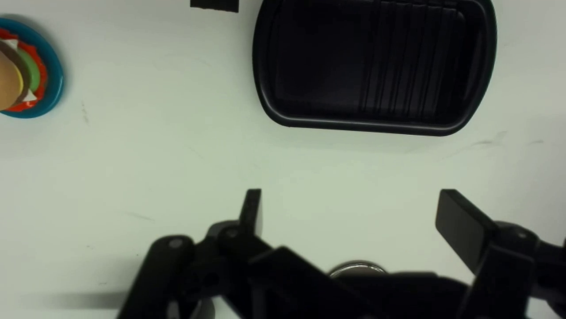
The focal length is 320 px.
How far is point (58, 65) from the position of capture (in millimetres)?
341

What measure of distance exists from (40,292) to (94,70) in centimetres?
30.0

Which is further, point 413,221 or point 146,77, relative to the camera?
point 413,221

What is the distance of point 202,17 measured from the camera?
347 millimetres

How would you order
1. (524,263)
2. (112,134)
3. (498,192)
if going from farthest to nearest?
(498,192) > (112,134) > (524,263)

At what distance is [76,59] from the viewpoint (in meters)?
0.349

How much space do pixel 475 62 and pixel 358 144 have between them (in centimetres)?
15.6

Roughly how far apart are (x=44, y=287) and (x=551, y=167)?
0.681 m

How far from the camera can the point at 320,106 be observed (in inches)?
14.84

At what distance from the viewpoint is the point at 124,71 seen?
1.169ft

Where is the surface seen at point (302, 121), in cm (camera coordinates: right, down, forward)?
(1.9, -4.4, 35.8)

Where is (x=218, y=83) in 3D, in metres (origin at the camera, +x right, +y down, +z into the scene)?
(-0.075, -0.088, 0.367)

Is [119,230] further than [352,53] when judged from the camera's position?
Yes

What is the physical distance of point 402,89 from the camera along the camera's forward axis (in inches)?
14.92

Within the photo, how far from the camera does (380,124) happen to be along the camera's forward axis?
1.200 feet

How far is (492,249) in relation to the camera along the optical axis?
0.324 ft

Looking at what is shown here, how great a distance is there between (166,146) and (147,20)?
0.452 feet

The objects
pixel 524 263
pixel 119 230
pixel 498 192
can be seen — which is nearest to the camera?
pixel 524 263

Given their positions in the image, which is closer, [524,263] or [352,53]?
[524,263]

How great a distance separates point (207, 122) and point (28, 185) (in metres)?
0.225

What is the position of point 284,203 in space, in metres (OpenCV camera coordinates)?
(-0.001, 0.054, 0.414)

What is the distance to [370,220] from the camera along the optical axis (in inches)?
16.94

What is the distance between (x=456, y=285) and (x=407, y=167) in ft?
1.112
